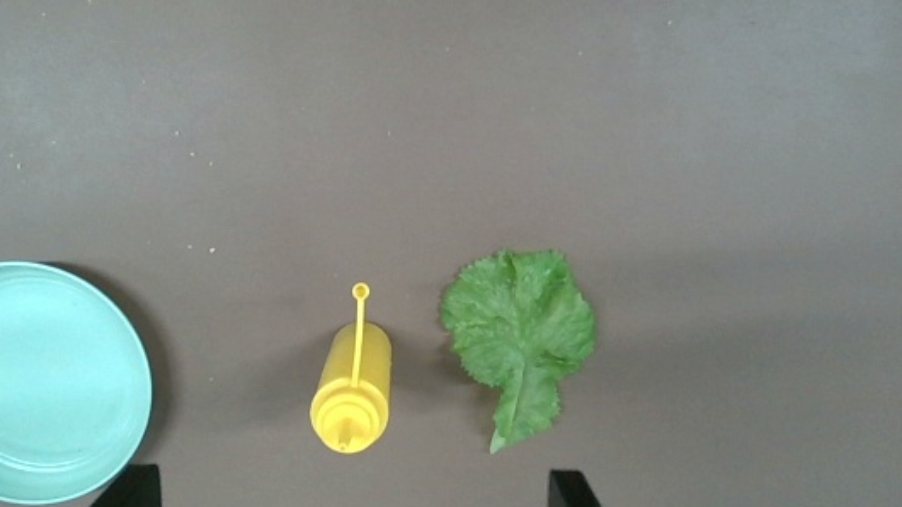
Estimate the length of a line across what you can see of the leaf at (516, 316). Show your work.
Real size ≈ 14.4 cm
Edges: (493, 255), (555, 417)
Apparent size = sqrt((555 - 493)^2 + (417 - 255)^2) = 173 px
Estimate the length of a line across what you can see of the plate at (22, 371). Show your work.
Real size ≈ 19.6 cm
Edges: (23, 262), (23, 502)
Apparent size = 502 - 262 = 240 px
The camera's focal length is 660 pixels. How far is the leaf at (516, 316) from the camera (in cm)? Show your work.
Depth = focal length * real size / apparent size = 660 * 14.4 / 173 = 54.9 cm
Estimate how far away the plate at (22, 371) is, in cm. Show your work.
Depth = focal length * real size / apparent size = 660 * 19.6 / 240 = 53.9 cm
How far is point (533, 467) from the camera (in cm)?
55.5
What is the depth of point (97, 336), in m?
0.53
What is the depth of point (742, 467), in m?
0.56
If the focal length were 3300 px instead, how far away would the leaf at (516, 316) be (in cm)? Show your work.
Depth = focal length * real size / apparent size = 3300 * 14.4 / 173 = 274.7 cm
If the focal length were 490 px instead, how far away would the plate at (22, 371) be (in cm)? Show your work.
Depth = focal length * real size / apparent size = 490 * 19.6 / 240 = 40.0 cm
